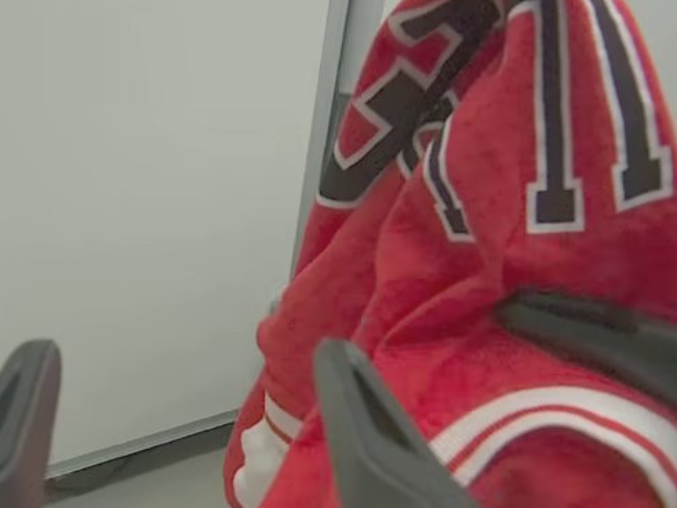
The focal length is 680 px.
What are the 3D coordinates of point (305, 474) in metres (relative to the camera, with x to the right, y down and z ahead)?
(-0.008, 0.056, 0.171)

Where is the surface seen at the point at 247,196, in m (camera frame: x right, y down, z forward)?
(-0.102, -0.065, 0.766)

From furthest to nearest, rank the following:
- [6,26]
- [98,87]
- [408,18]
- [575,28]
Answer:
[98,87] > [6,26] > [408,18] > [575,28]

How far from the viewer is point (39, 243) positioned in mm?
617

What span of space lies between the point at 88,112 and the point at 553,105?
535 millimetres

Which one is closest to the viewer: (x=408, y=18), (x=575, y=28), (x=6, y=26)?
(x=575, y=28)

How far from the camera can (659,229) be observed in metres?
0.16

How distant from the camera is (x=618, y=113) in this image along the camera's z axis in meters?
0.15

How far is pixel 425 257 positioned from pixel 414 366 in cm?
2.9

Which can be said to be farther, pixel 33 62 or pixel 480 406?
pixel 33 62

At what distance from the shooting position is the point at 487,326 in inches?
7.04

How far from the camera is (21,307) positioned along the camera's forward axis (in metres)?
0.63

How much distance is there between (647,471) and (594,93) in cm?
7.8

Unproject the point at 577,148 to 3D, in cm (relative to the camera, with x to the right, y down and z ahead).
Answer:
(4.9, -2.2, 15.7)

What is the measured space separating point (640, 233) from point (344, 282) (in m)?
0.09

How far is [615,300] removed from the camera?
0.17 meters

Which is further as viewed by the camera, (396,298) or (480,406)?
(396,298)

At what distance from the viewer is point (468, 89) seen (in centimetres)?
17.8

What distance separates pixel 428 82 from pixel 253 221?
0.61 meters

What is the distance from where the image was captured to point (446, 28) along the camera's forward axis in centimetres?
17.7

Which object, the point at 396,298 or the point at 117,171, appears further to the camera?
the point at 117,171

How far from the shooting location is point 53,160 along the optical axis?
59.8 centimetres
